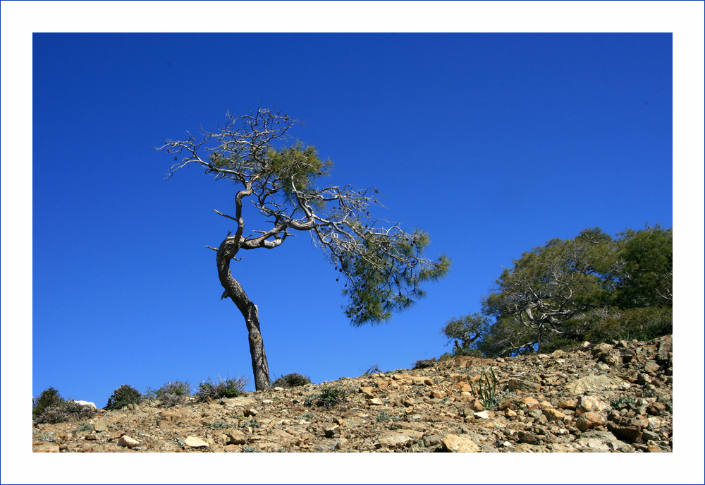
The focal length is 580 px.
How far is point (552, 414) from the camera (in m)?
8.516
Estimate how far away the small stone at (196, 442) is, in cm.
814.8
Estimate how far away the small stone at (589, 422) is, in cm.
814.8
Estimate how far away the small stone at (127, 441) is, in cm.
812.5
